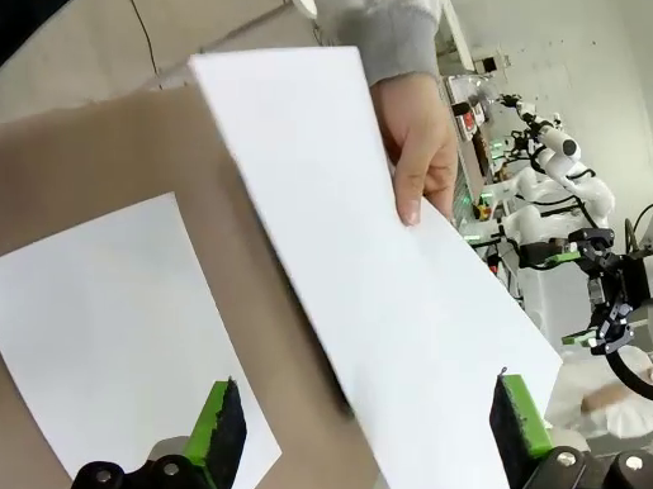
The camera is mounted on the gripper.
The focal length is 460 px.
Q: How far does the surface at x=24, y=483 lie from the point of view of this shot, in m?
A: Somewhere near 0.222 m.
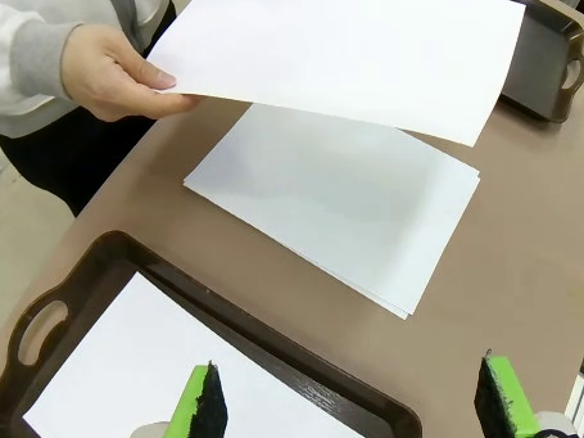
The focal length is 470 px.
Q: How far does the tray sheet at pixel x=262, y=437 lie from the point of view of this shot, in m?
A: Somewhere near 0.412 m.
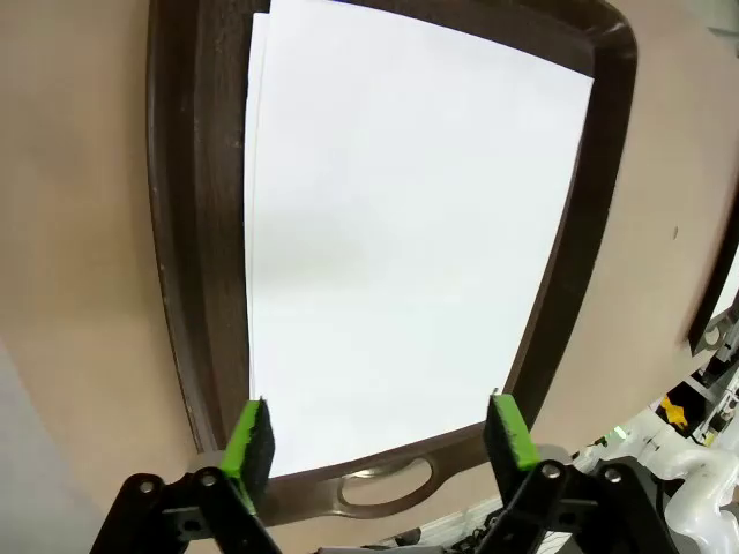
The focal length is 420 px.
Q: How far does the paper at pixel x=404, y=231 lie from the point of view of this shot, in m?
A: Somewhere near 0.233 m.
